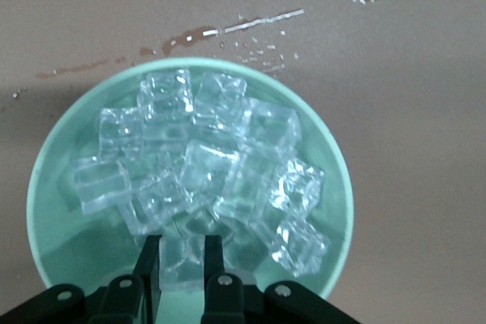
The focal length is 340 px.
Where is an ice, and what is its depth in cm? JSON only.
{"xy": [181, 254], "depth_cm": 15.7}
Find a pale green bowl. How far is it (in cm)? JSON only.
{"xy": [77, 250], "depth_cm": 15.4}
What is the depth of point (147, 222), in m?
0.161
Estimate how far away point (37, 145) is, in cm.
18.7
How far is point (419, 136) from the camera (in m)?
0.191
